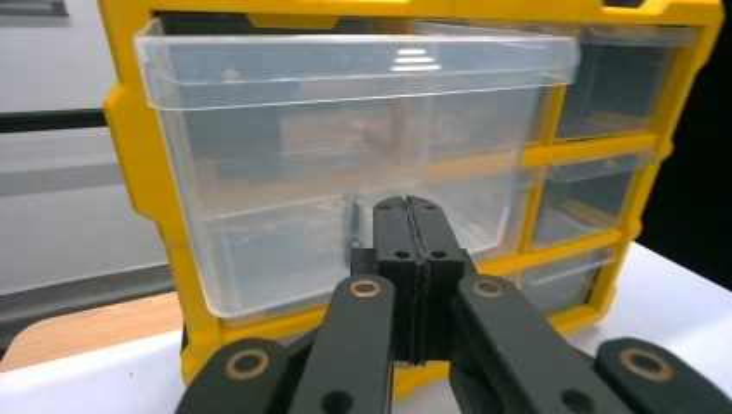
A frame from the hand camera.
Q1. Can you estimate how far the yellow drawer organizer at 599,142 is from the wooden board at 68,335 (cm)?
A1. I get 56 cm.

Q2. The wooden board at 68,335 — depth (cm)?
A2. The wooden board at 68,335 sits about 41 cm away.

